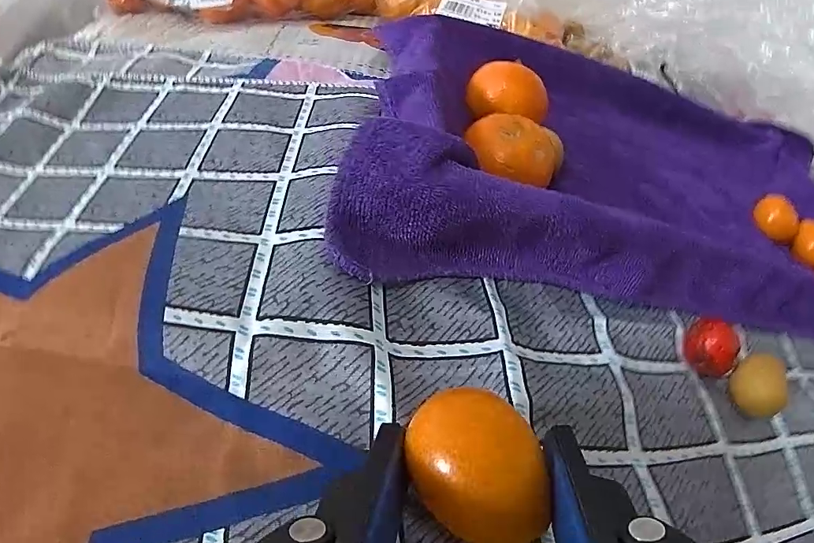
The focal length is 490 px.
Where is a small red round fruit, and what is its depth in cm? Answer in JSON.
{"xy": [712, 345], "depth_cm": 17.3}
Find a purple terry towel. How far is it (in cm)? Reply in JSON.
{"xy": [660, 181], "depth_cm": 27.8}
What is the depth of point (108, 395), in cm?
10.3
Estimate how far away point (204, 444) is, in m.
0.11
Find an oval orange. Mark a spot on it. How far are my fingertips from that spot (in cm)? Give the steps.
Where the fingertips would meet: at (473, 441), depth ≈ 13.1 cm
Oval orange: at (472, 455), depth ≈ 10.0 cm
Ahead = object depth - fingertip depth = 10.0 - 13.1 = -3.1 cm
Right of the fingertips ≈ 0.0 cm
Down from the fingertips ≈ -0.5 cm
Distance = √(ahead² + right² + down²) = √((-3.1)² + 0.0² + (-0.5)²) = 3.1 cm
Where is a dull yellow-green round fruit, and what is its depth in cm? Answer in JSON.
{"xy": [756, 384], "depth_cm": 16.5}
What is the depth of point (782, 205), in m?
0.27
